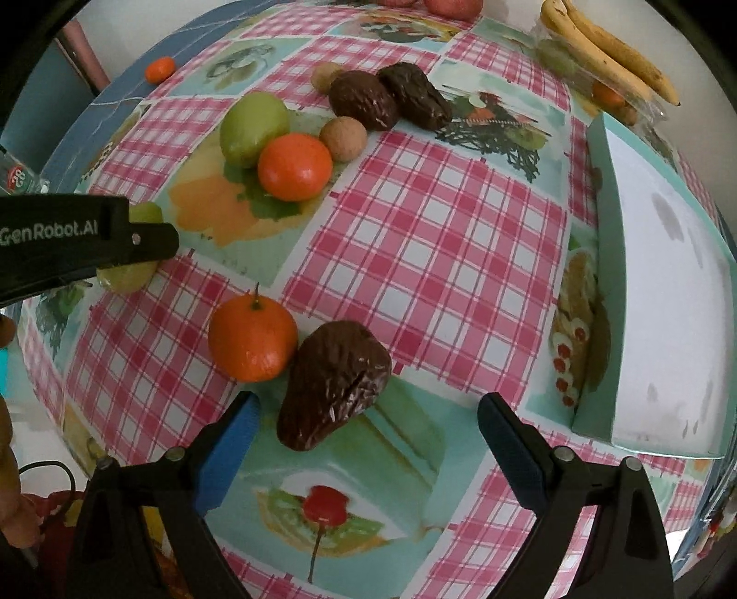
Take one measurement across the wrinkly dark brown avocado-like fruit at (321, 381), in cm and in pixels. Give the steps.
True size ~ 3.2 cm
Edges: (296, 354), (353, 416)
Size in pixels = sqrt((353 - 296)**2 + (416 - 354)**2) = 84 px
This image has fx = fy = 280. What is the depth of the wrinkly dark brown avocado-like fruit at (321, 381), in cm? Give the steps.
Depth = focal length * true size / size in pixels = 280 * 3.2 / 84 = 10.7 cm
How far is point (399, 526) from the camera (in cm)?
10.5
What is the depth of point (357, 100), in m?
0.124
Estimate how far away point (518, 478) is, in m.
0.070
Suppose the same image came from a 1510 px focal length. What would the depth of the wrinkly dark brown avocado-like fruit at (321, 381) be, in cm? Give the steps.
Depth = focal length * true size / size in pixels = 1510 * 3.2 / 84 = 57.5 cm
